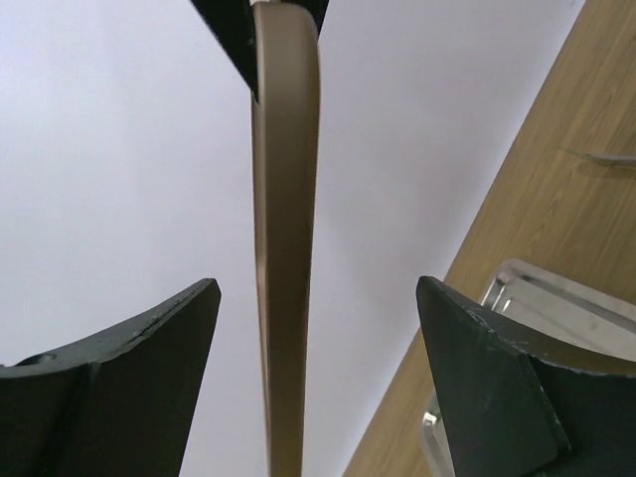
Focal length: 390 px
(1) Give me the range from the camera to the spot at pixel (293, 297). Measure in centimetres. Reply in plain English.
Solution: I'd estimate 10.8 centimeters.
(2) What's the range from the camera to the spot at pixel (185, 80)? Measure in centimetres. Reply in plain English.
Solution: That's 59.5 centimeters.
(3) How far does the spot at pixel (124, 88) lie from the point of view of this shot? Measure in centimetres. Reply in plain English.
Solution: I'd say 59.3 centimeters.
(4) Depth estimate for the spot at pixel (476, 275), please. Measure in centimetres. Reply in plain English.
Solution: Roughly 55.3 centimeters.
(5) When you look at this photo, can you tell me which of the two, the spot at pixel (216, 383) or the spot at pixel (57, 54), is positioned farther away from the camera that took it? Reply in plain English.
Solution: I think the spot at pixel (216, 383).
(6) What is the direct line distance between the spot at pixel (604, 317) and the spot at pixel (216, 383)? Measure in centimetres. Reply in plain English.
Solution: 60.6 centimeters
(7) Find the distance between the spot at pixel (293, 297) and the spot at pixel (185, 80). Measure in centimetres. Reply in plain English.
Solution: Best guess: 59.0 centimeters.
